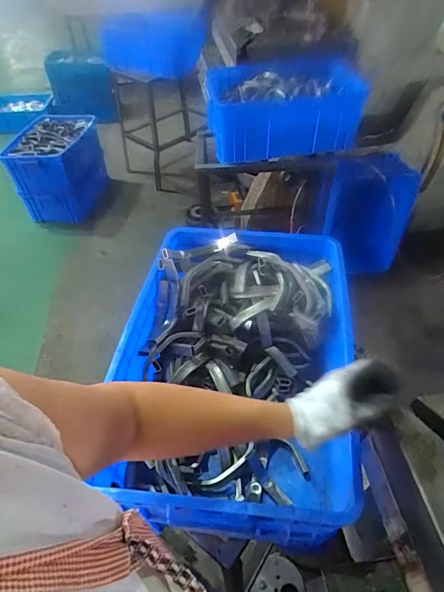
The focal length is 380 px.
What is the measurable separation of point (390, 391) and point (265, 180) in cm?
145.7

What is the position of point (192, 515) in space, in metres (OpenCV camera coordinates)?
(-0.035, 0.257, 0.442)

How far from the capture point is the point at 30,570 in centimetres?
16.1

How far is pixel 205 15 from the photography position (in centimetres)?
166.4

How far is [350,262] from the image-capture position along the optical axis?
5.832ft

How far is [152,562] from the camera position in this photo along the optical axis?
22.5cm

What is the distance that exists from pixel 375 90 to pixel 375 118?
0.412 feet

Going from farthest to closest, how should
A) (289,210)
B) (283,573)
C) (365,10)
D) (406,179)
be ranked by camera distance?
1. (289,210)
2. (406,179)
3. (365,10)
4. (283,573)

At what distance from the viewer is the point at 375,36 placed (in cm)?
137.4

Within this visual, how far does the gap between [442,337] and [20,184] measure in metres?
2.299

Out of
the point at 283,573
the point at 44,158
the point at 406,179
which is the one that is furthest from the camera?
the point at 44,158

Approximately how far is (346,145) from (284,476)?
3.919 ft

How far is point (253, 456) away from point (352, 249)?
134.1 cm

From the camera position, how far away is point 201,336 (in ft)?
2.279

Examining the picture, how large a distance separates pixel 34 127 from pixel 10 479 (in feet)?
8.186

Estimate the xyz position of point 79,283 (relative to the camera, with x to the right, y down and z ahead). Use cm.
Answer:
(-78.7, -6.7, 208.2)

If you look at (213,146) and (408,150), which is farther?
(408,150)

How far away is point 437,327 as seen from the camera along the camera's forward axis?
160.7cm

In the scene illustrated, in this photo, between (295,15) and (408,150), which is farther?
(408,150)

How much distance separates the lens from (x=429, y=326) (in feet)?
5.315

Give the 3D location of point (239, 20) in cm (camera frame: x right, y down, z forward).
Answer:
(7.4, -117.4, 160.9)

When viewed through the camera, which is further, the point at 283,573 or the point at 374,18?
the point at 374,18

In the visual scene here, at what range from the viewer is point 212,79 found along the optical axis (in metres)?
1.447
